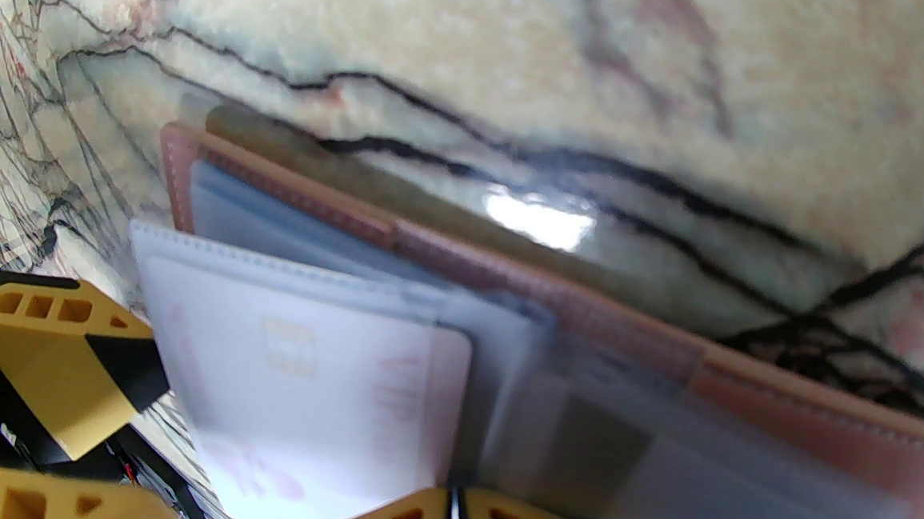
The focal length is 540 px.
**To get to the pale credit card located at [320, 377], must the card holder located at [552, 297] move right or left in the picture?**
left

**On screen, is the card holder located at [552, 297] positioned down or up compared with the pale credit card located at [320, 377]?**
up

